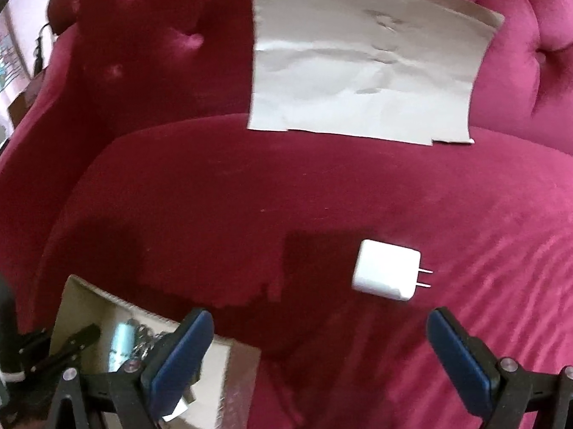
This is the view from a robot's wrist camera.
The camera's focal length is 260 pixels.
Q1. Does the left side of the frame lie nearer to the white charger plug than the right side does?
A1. No

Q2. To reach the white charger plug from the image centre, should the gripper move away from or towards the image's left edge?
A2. Away from

